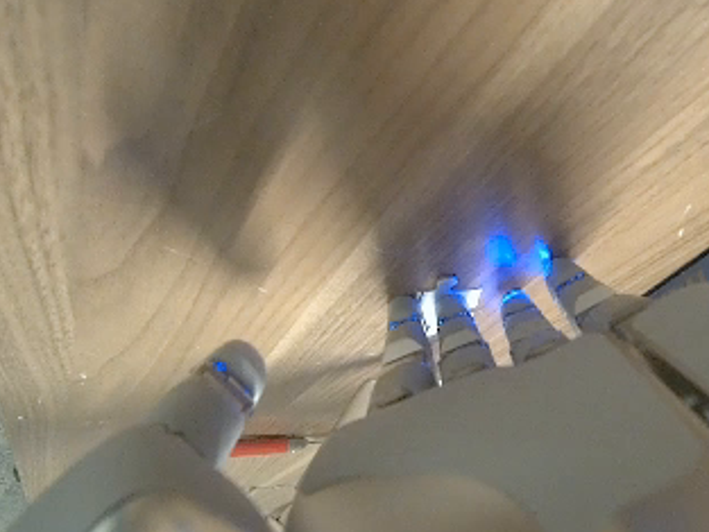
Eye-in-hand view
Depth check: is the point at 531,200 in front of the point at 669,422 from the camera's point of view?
no
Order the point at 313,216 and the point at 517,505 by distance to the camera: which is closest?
the point at 517,505
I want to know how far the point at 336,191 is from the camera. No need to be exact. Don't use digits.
one hundred thirty millimetres
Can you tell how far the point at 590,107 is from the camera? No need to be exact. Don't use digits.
one hundred four millimetres
